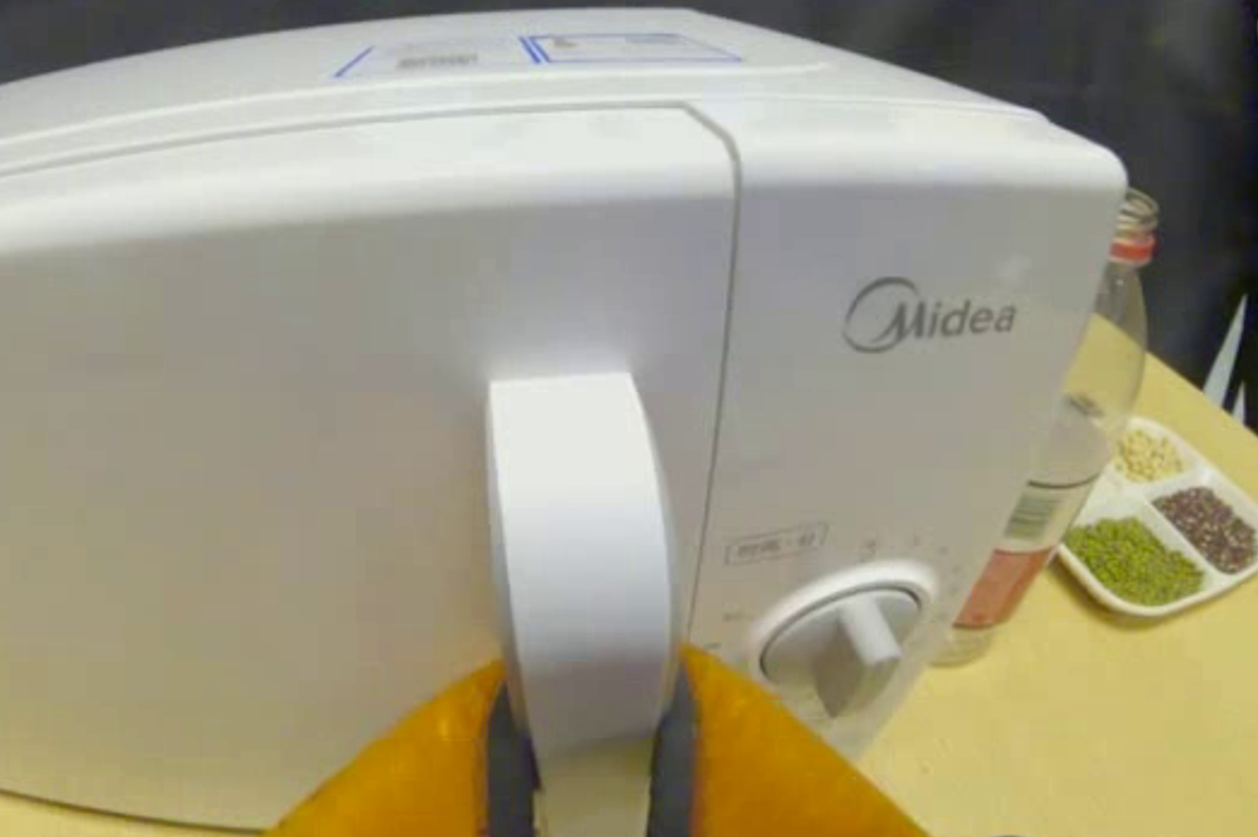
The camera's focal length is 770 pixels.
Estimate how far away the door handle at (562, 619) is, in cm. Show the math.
Actual size ≈ 2.1 cm
Edge pixels: (502, 625), (673, 609)
Apparent size = √((673 - 502)² + (625 - 609)²) = 172 px
Depth = focal length × actual size / apparent size = 770 × 2.1 / 172 = 9.4 cm
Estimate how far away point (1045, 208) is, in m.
0.10
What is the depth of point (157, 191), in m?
0.09
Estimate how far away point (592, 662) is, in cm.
9.2
